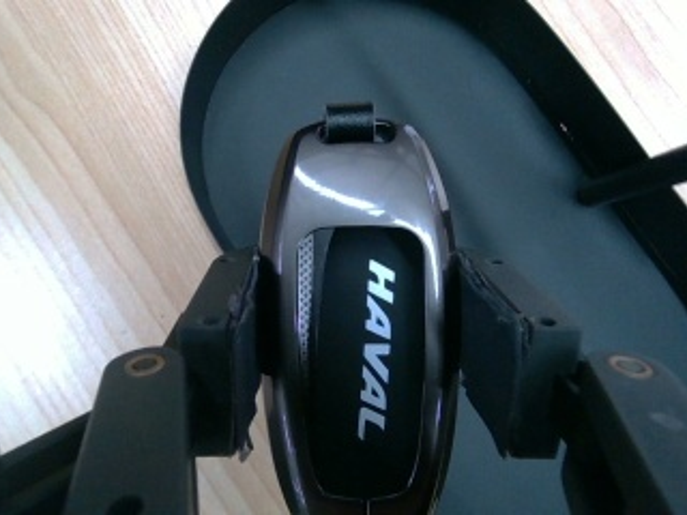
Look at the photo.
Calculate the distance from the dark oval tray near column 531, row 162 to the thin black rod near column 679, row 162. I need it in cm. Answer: 6.4 centimeters
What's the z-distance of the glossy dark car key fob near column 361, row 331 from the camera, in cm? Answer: 8.5 centimeters
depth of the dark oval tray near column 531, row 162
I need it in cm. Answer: 21.1 centimeters
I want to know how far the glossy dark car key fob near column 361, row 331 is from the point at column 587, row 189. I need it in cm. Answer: 16.2 centimeters
